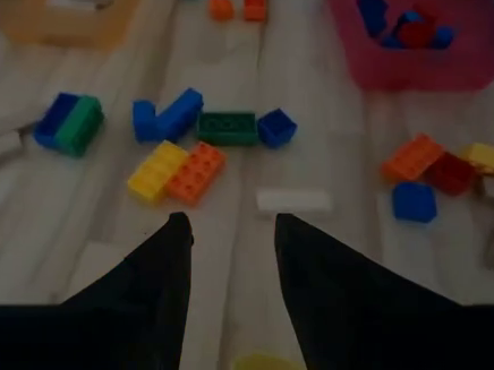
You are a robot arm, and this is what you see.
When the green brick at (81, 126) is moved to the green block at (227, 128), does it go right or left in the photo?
right
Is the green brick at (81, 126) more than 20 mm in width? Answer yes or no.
Yes.
